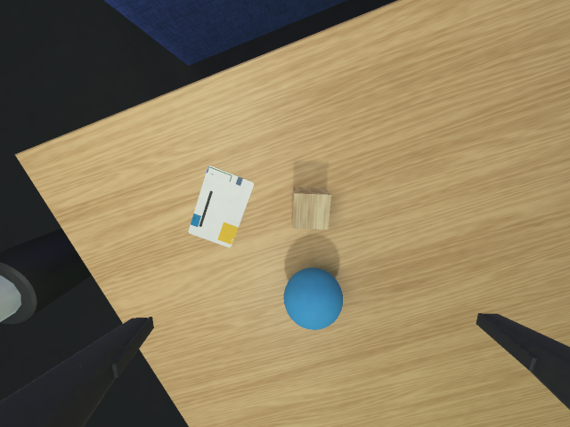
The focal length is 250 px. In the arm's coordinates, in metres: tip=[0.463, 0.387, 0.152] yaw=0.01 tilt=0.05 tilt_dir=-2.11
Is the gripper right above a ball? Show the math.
Ball: at (313, 298)
Going straight down, the gripper lands at: (296, 200)
Gap right in the picture ≈ 0.017 m
Gap up in the picture ≈ -0.096 m
Picture right, in the arm's axes = (cos(yaw), sin(yaw)) = (cos(0.01), sin(0.01)) = (1.000, 0.010)
Picture up, in the arm's axes = (-sin(yaw), cos(yaw)) = (-0.010, 1.000)
Move = gap right × picture right + gap up × picture up = 0.017 × (1.000, 0.010) + (-0.096) × (-0.010, 1.000) = (0.018, -0.096) m
Target = tip + move = (0.463, 0.387) + (0.018, -0.096) = (0.481, 0.291) m
Length of the move = √(0.018² + (-0.096)²) = 0.098 m
Lined up (within 0.02 m)? 0.098 ≥ 0.02, so no
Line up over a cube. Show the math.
Cube: at (311, 208)
Going straight down, the gripper lands at: (296, 200)
Gap right in the picture ≈ 0.016 m
Gap up in the picture ≈ -0.009 m
Picture right, in the arm's axes = (cos(yaw), sin(yaw)) = (cos(0.01), sin(0.01)) = (1.000, 0.010)
Picture up, in the arm's axes = (-sin(yaw), cos(yaw)) = (-0.010, 1.000)
Move = gap right × picture right + gap up × picture up = 0.016 × (1.000, 0.010) + (-0.009) × (-0.010, 1.000) = (0.016, -0.009) m
Target = tip + move = (0.463, 0.387) + (0.016, -0.009) = (0.479, 0.378) m
Length of the move = √(0.016² + (-0.009)²) = 0.018 m
Lined up to begin with (within 0.02 m)? 0.018 < 0.02, so yes
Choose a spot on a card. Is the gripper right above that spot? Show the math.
Card: at (220, 206)
Going straight down, the gripper lands at: (296, 200)
Gap right in the picture ≈ -0.086 m
Gap up in the picture ≈ -0.016 m
Picture right, in the arm's axes = (cos(yaw), sin(yaw)) = (cos(0.01), sin(0.01)) = (1.000, 0.010)
Picture up, in the arm's axes = (-sin(yaw), cos(yaw)) = (-0.010, 1.000)
Move = gap right × picture right + gap up × picture up = -0.086 × (1.000, 0.010) + (-0.016) × (-0.010, 1.000) = (-0.086, -0.017) m
Target = tip + move = (0.463, 0.387) + (-0.086, -0.017) = (0.377, 0.370) m
Length of the move = √((-0.086)² + (-0.017)²) = 0.088 m
Lined up (within 0.02 m)? 0.088 ≥ 0.02, so no
